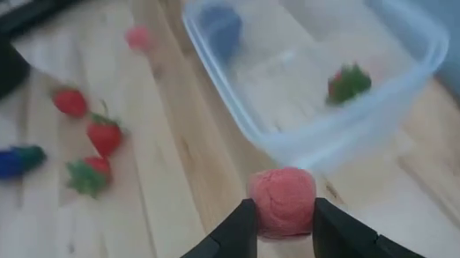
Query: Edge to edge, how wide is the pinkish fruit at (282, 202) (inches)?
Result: About 0.8 inches, judging by the image.
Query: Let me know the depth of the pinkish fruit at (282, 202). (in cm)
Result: I'd say 10.2 centimetres.
